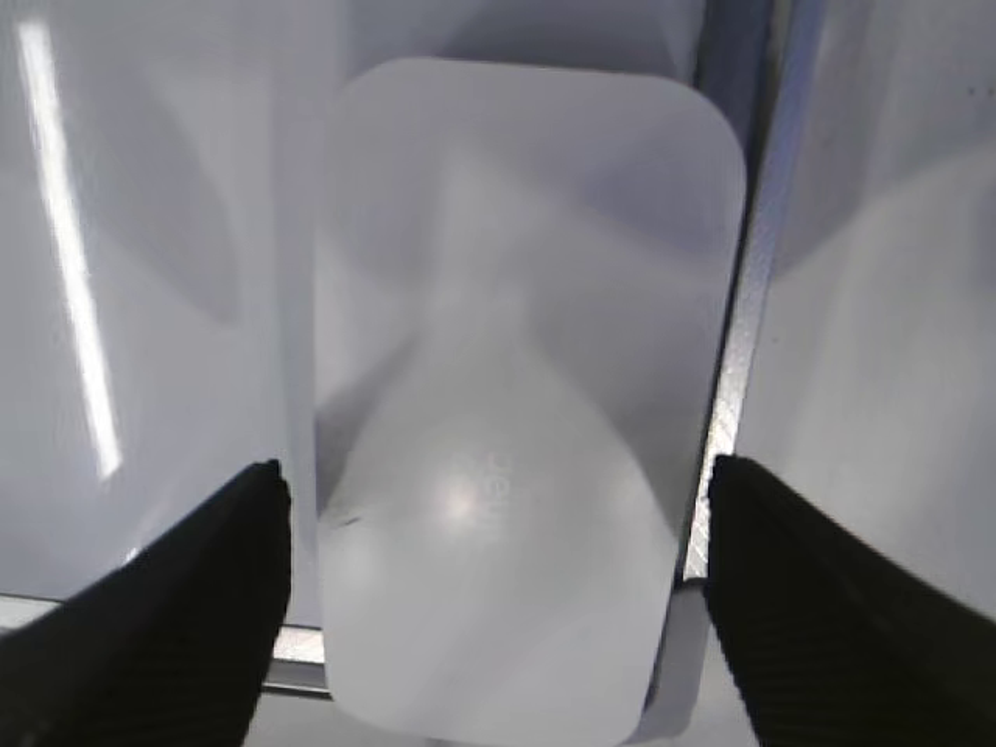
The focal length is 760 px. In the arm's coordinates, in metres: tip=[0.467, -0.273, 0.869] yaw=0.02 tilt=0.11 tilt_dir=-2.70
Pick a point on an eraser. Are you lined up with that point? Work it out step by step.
Eraser: pixel (522, 391)
Going straight down, the gripper lands at: (497, 480)
Error right in the picture ≈ 0.004 m
Error up in the picture ≈ 0.016 m
Picture right, in the arm's axes = (cos(yaw), sin(yaw)) = (cos(0.02), sin(0.02)) = (1.000, 0.020)
Picture up, in the arm's axes = (-sin(yaw), cos(yaw)) = (-0.020, 1.000)
Move = error right × picture right + error up × picture up = 0.004 × (1.000, 0.020) + 0.016 × (-0.020, 1.000) = (0.004, 0.016) m
Goal = tip + move = (0.467, -0.273) + (0.004, 0.016) = (0.471, -0.257) m
Length of the move = √(0.004² + 0.016²) = 0.016 m
Lined up (within 0.02 m)? 0.016 < 0.02, so yes
